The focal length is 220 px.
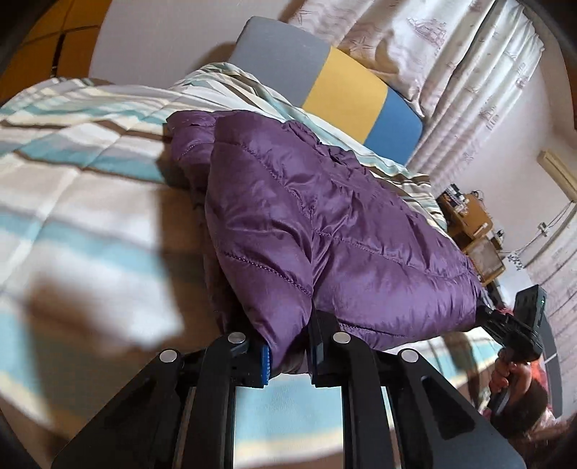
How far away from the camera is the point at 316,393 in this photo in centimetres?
12.4

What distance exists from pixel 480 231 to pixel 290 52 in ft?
6.87

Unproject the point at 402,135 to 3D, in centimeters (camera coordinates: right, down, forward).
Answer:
(64.9, -60.5, 105.5)

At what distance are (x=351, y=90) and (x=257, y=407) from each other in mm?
1134

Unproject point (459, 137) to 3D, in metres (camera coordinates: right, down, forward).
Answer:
(1.208, -0.733, 1.104)

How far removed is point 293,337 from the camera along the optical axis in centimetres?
8.5

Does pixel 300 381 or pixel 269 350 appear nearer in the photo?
pixel 269 350

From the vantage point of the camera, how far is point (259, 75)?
2.376 ft

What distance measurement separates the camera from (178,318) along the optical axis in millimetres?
115

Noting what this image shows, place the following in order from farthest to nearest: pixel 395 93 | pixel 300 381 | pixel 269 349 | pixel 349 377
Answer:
pixel 395 93, pixel 300 381, pixel 269 349, pixel 349 377

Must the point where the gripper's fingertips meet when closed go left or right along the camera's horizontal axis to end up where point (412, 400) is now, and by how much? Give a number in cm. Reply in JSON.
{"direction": "right", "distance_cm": 3.6}

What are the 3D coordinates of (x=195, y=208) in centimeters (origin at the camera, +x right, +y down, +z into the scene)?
(-7.6, -2.7, 17.0)

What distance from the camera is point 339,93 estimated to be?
2.764 feet

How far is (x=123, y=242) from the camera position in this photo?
0.12 meters

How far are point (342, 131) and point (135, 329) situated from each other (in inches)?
42.63

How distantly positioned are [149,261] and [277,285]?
0.308ft

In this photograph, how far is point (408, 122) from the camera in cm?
101.6

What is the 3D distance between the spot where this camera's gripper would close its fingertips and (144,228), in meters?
0.12

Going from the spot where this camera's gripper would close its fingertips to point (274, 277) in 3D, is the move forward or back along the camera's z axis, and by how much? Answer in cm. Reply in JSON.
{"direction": "back", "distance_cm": 3.8}

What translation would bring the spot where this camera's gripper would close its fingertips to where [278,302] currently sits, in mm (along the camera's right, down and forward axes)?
(-4, -11, -44)

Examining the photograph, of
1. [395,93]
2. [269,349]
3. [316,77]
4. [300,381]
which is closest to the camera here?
[269,349]

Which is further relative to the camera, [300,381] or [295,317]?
[300,381]

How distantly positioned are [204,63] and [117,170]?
1.15 m

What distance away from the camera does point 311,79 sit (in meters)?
0.78

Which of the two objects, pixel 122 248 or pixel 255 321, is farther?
pixel 122 248

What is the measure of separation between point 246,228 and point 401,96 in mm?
1350

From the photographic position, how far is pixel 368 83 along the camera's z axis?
84.2cm
